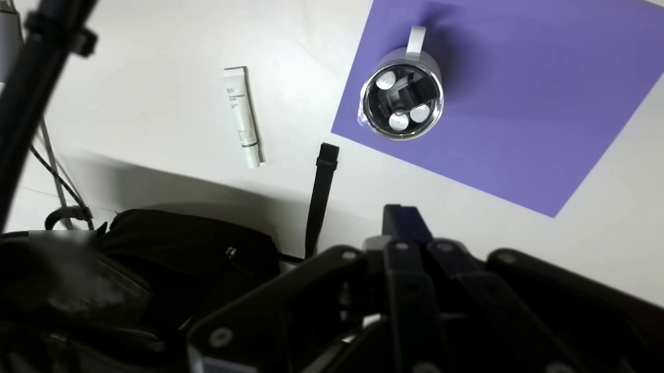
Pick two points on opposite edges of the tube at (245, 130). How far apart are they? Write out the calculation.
Physical size ≈ 14.4 cm
Edge pixels: (234, 67), (252, 167)
Apparent size = √((252 - 234)² + (167 - 67)²) = 102 px
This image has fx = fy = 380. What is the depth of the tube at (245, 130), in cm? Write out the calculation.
Depth = focal length × physical size / apparent size = 380 × 14.4 / 102 = 53.6 cm
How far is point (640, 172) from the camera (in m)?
0.469
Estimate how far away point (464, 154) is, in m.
0.507
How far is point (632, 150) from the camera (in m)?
0.459
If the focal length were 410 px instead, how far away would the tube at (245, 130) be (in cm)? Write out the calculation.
Depth = focal length × physical size / apparent size = 410 × 14.4 / 102 = 57.9 cm
